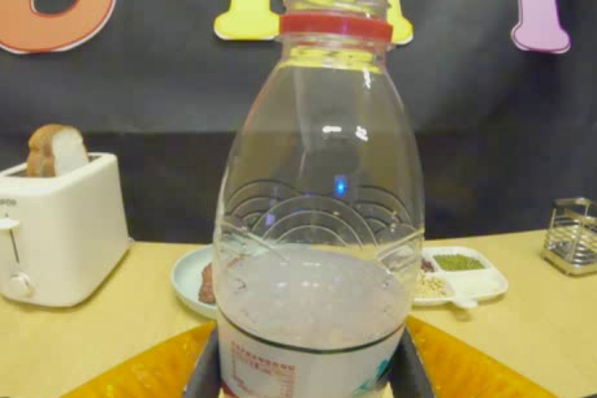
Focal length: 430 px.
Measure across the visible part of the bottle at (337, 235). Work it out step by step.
Physical size ≈ 5.6 cm
Endpoints: (217, 222), (422, 245)
Apparent size = √((422 − 217)² + (245 − 222)²) = 206 px
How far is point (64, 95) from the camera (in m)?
0.616
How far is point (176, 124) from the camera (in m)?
0.648
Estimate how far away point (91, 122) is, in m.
0.626
